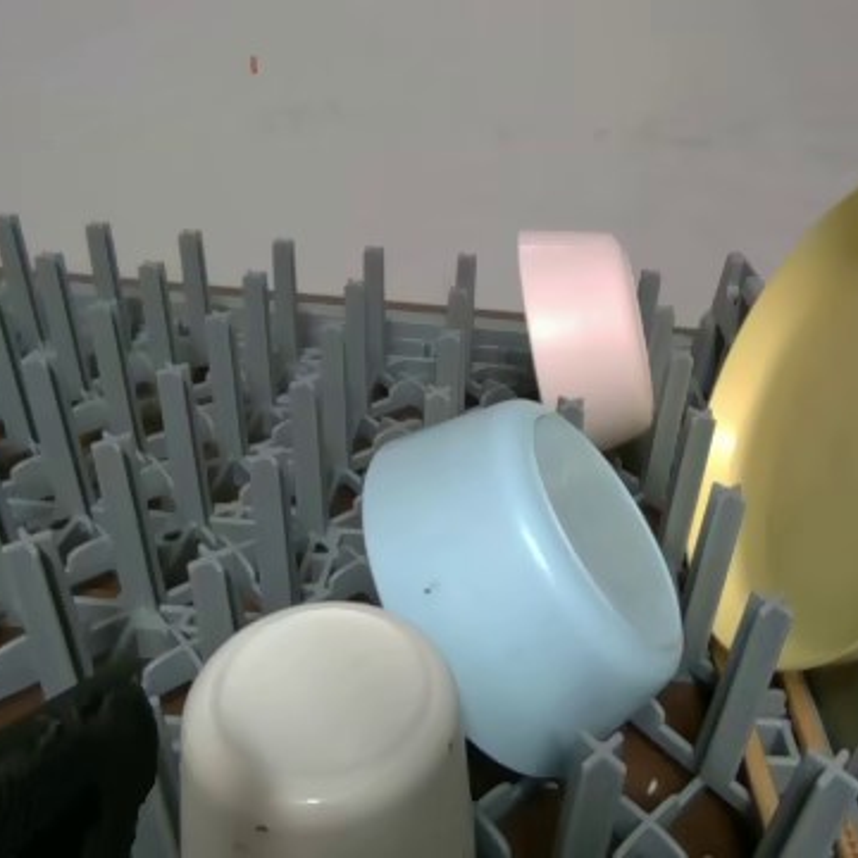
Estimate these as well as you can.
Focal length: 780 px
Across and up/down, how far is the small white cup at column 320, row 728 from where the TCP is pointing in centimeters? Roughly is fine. Left: 4 cm, down: 5 cm
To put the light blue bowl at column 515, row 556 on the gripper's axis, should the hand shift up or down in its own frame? Down
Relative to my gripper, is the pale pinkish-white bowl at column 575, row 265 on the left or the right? Right
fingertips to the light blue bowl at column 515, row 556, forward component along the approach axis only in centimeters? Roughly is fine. Approximately 9 cm
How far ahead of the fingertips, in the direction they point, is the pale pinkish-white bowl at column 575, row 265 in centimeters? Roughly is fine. Approximately 27 cm
